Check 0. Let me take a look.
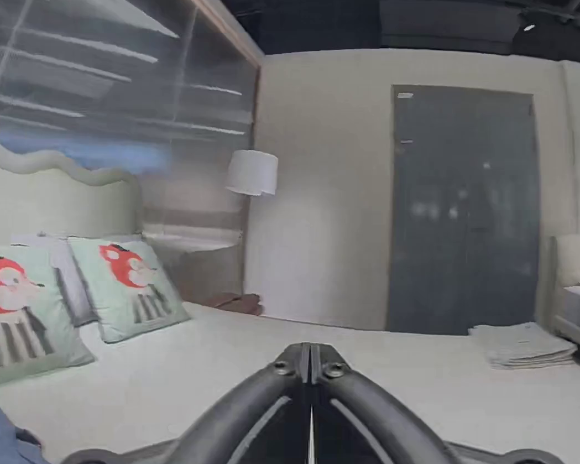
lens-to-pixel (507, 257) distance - 2.38 meters
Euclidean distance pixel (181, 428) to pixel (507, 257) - 2.86 meters
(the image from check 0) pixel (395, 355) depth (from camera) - 0.95 meters
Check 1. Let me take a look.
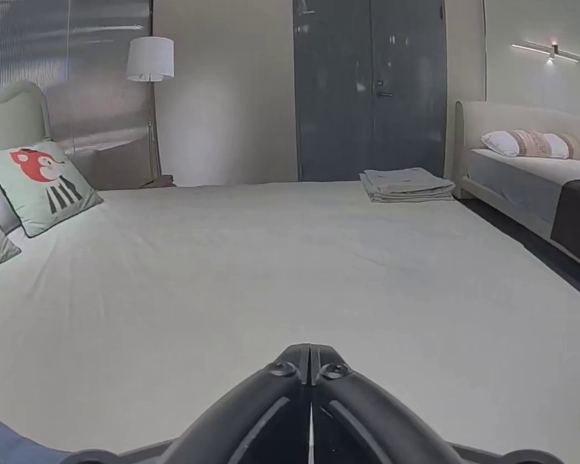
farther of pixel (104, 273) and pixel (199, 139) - Pixel (199, 139)
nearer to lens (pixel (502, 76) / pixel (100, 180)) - Pixel (100, 180)
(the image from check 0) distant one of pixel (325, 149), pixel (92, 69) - Pixel (325, 149)
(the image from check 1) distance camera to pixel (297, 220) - 0.90 meters
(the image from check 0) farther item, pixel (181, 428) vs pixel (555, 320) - Pixel (555, 320)
